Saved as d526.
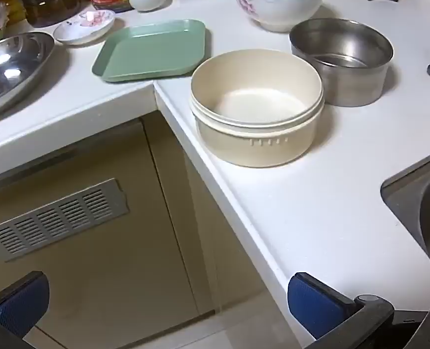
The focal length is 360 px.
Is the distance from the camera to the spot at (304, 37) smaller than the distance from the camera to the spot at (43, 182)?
yes

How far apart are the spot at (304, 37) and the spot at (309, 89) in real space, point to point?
98 millimetres

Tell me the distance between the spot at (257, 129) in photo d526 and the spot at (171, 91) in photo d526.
153 millimetres

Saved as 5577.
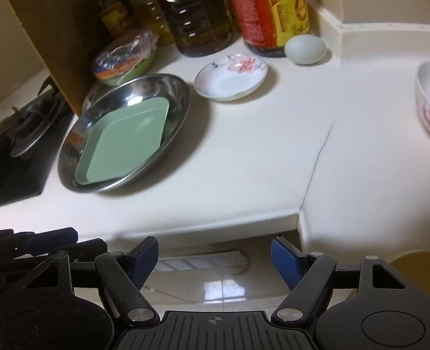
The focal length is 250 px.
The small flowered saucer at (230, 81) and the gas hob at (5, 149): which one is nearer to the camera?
the small flowered saucer

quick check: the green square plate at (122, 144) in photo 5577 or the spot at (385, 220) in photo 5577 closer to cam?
the spot at (385, 220) in photo 5577

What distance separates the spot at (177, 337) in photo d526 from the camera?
1002 millimetres

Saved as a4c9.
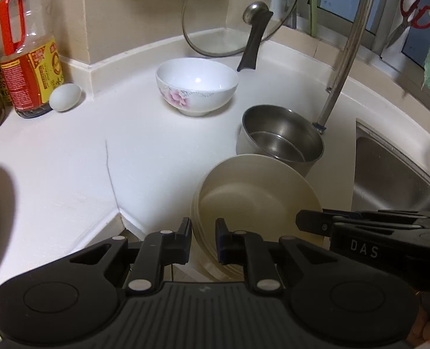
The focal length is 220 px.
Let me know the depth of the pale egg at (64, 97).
278 millimetres

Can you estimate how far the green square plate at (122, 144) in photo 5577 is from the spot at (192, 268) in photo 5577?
240 millimetres

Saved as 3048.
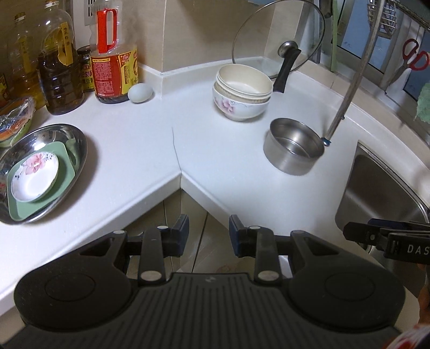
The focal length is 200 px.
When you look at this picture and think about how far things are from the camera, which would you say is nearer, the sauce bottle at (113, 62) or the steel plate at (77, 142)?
the steel plate

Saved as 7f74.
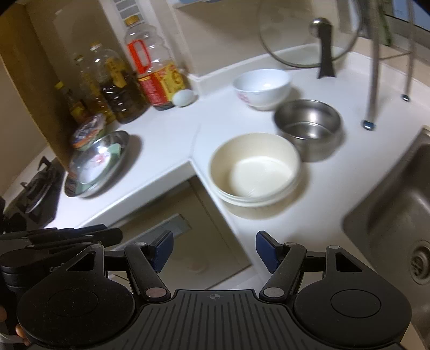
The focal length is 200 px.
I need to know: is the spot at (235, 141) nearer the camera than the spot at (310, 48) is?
yes

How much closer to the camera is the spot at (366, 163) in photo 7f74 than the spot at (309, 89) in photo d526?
83 millimetres

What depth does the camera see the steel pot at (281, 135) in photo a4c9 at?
316 millimetres

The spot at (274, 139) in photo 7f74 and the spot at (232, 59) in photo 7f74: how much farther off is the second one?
209 millimetres

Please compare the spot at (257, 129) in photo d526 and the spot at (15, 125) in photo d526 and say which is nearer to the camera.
the spot at (257, 129) in photo d526

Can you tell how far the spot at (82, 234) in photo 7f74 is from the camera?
177 millimetres

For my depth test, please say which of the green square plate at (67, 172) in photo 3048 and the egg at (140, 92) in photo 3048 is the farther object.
the egg

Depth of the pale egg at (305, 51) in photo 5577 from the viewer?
306 millimetres

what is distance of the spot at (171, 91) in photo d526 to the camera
398 millimetres

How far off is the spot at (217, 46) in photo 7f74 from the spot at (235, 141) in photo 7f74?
337 millimetres

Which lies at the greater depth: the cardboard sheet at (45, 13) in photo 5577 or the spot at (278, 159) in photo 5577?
the cardboard sheet at (45, 13) in photo 5577

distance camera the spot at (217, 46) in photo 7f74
436 millimetres

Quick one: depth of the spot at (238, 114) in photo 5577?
308 millimetres

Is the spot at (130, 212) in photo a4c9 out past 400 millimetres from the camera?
no

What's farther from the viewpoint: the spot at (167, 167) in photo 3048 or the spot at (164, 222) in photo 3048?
the spot at (164, 222) in photo 3048

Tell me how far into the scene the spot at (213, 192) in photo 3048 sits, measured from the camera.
286 millimetres

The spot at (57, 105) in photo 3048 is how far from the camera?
353 millimetres

